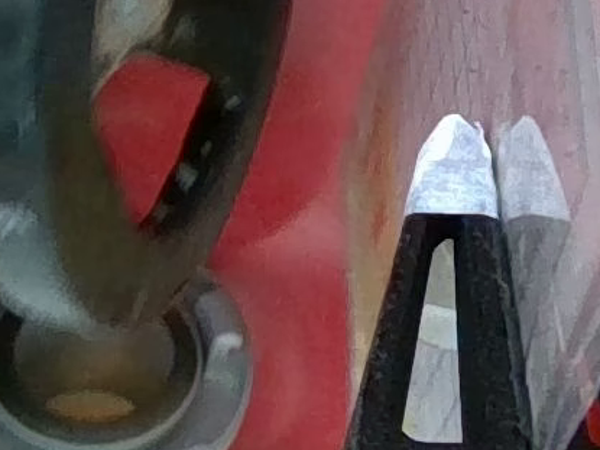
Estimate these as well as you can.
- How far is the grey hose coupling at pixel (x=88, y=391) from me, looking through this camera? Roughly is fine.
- ~34 cm.
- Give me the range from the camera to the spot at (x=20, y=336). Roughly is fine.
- ~34 cm.
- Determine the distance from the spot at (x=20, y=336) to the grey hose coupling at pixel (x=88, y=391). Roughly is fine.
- ~3 cm.
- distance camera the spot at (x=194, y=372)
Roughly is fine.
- ~34 cm.
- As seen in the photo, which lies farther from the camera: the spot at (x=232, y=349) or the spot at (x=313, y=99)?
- The spot at (x=232, y=349).
